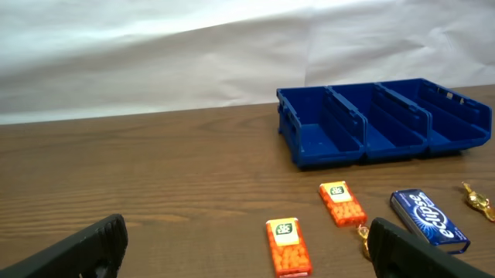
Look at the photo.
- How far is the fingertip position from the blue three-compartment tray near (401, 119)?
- Close to 421 mm.
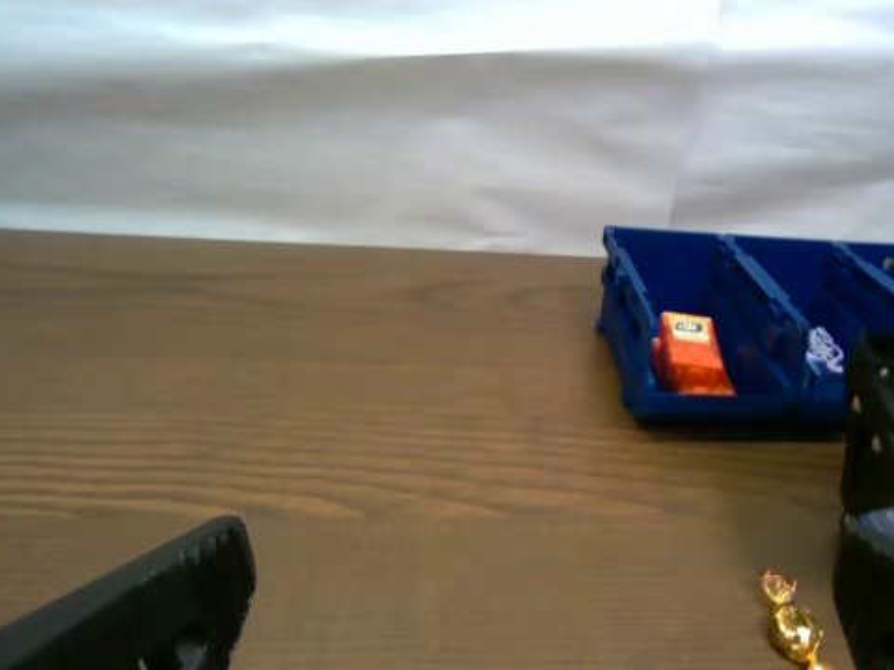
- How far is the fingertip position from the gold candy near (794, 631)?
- Close to 225 mm.
